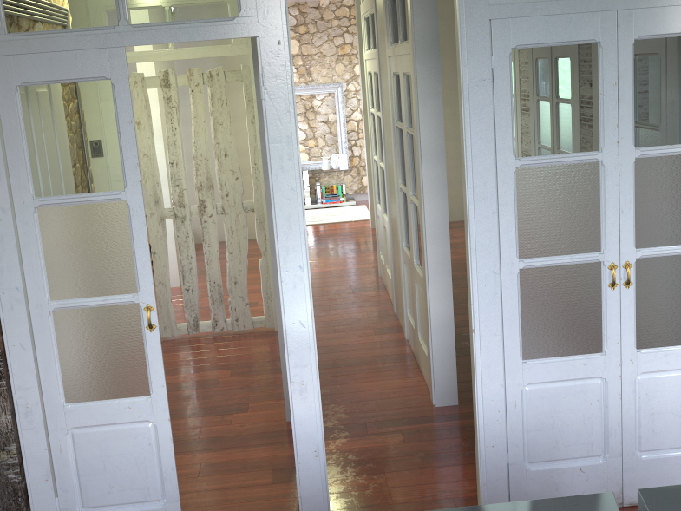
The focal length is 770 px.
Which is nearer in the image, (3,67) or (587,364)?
(3,67)

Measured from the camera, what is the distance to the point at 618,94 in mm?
3093

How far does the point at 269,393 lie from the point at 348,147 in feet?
22.8

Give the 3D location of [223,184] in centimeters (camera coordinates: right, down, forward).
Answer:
(-91, -55, 594)

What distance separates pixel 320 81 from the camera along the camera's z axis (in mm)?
11215

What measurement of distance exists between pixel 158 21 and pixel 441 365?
8.65 ft

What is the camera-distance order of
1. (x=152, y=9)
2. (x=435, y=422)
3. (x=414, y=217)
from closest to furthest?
(x=152, y=9) < (x=435, y=422) < (x=414, y=217)

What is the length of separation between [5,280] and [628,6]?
2.73 m

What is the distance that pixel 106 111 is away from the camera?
3003 millimetres

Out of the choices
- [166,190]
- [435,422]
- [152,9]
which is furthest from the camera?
[166,190]

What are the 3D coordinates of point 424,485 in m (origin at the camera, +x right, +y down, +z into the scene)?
(0.41, 1.12, 3.84)

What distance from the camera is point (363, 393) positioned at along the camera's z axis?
4930 mm

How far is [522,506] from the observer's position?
244 cm

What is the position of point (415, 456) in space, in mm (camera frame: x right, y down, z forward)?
(396, 1053, 4115)

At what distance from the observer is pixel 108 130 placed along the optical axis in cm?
302

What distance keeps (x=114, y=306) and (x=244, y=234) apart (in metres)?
2.88

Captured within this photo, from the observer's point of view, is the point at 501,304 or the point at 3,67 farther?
the point at 501,304

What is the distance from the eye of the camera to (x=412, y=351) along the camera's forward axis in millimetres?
5551

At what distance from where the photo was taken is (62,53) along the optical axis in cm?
293

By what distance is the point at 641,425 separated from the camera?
136 inches

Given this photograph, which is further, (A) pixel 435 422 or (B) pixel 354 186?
(B) pixel 354 186

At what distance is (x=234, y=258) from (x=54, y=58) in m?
3.27

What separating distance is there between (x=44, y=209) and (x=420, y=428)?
95.0 inches
